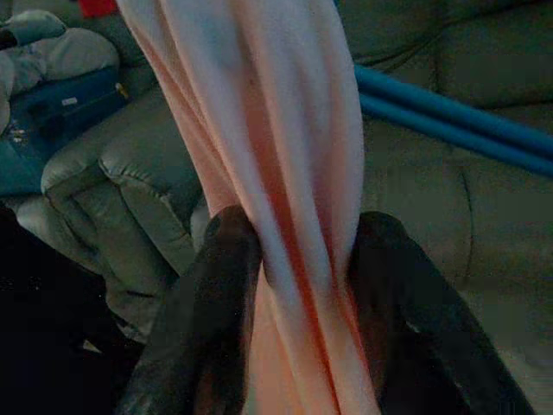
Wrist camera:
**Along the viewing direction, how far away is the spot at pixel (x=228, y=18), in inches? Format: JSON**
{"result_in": 2.8}

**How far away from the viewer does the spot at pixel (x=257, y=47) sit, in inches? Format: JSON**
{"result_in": 2.8}

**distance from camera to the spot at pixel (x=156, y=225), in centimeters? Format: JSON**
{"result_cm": 81.9}

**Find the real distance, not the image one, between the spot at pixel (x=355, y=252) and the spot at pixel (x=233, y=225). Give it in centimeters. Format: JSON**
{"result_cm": 2.8}

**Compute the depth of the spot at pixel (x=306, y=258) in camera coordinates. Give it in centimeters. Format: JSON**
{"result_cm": 8.3}

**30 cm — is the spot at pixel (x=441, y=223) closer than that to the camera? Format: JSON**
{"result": false}

